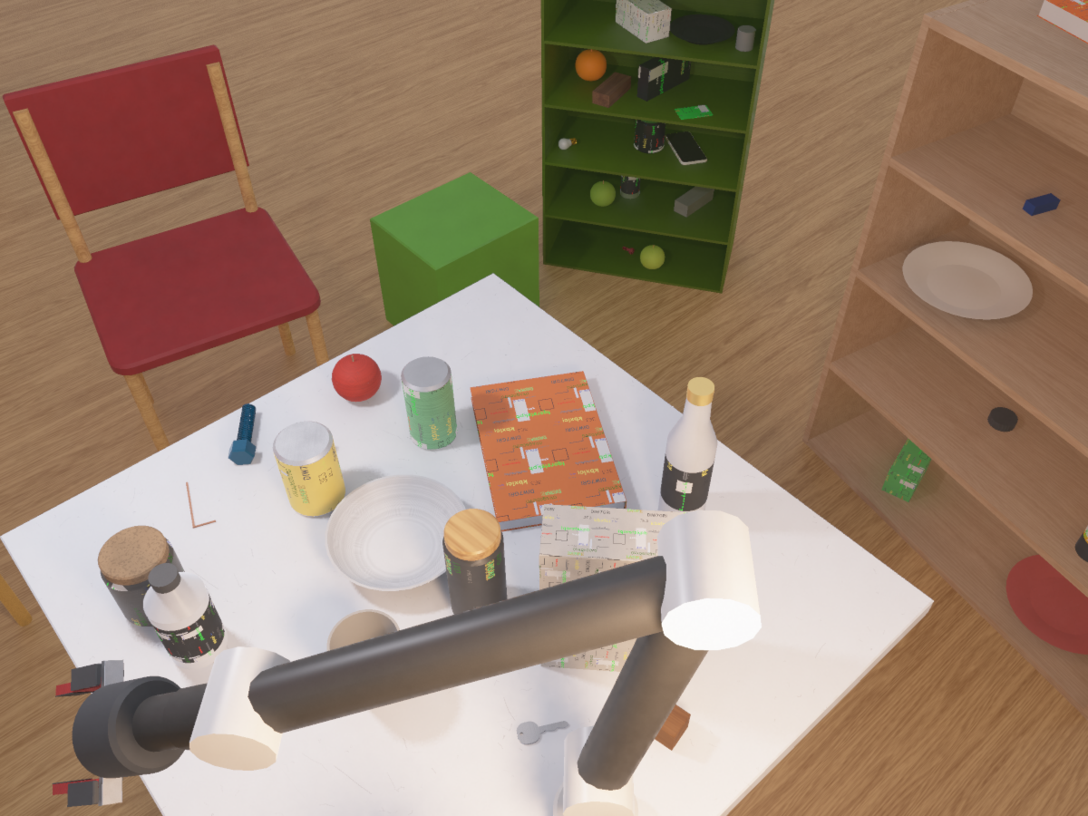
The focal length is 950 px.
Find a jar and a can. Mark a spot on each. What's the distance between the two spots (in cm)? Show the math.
Jar: at (474, 559), depth ≈ 102.4 cm
Can: at (309, 468), depth ≈ 116.7 cm
Difference across the image ≈ 23.1 cm
Depth difference = 116.7 − 102.4 = 14.3 cm
Total distance = √(difference across the image² + depth difference²) = √(23.1² + 14.3²) = 27.2 cm
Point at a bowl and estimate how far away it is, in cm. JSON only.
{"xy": [392, 532], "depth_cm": 121.6}
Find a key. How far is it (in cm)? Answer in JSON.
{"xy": [536, 731], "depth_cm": 103.3}
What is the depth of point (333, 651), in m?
0.711
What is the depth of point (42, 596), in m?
1.158
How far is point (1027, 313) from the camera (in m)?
1.850
